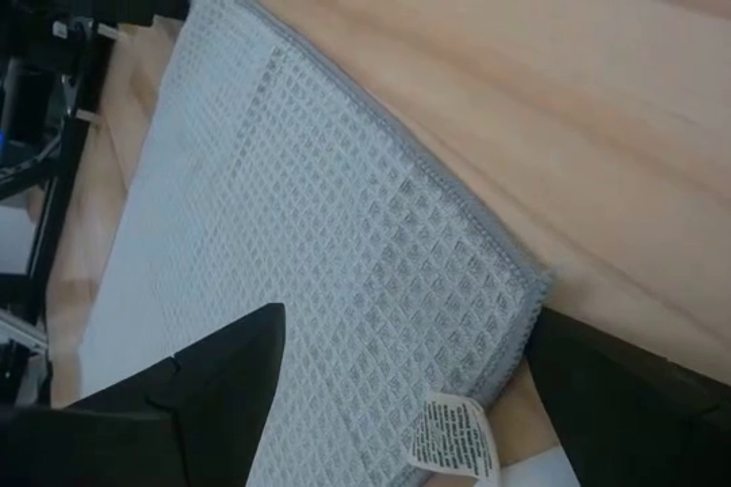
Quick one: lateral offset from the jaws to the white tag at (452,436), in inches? 0.4 to the right
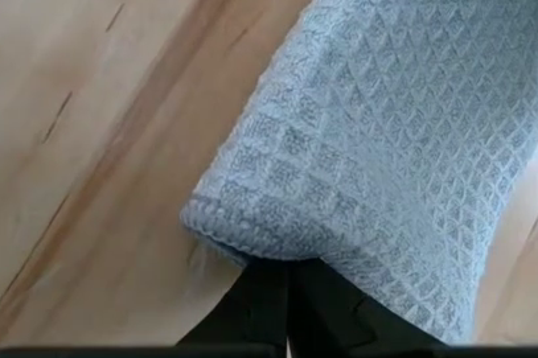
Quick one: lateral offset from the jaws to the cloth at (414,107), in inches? 1.4 to the right
